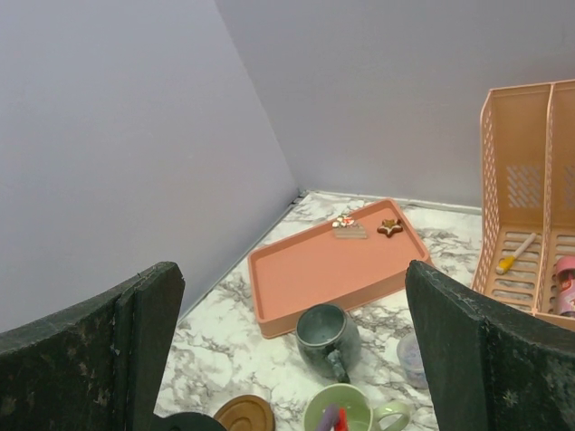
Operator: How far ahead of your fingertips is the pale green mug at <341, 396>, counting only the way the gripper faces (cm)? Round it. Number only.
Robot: 7
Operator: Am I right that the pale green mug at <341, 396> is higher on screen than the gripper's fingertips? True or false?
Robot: false
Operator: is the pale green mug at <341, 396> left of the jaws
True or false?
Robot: false
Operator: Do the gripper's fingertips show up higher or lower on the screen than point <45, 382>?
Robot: higher
